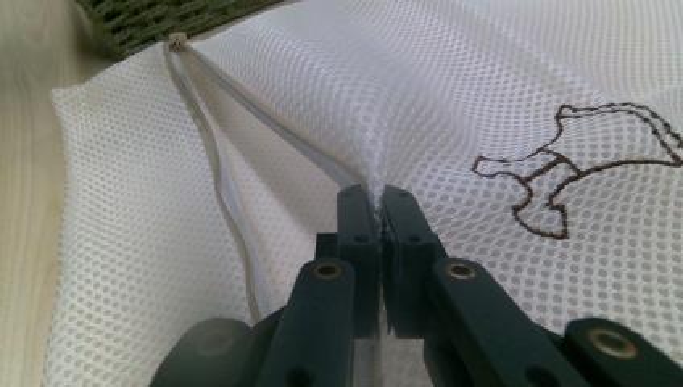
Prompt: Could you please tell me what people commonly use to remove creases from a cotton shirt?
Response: A hot iron or a steamer.

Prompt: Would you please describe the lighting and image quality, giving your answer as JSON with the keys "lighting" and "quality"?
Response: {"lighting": "soft and fairly even, with gentle shadows", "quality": "slightly soft and low-resolution, but the main items are clear"}

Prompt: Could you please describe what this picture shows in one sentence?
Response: A dark robotic gripper is closed near the open zipper of a white mesh bag with a brown stitched outline on it, with a pale wood-look surface and a green woven item at the edges.

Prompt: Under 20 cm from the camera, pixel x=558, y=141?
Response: Yes.

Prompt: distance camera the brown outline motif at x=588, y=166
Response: About 12.6 cm.

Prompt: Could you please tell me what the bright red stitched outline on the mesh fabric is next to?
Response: The outline is brown, not red; it's beside the gripper.

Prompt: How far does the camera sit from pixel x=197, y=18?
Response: 26.3 cm from the camera.

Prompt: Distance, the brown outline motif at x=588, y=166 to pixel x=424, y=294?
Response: Close to 9.1 cm.

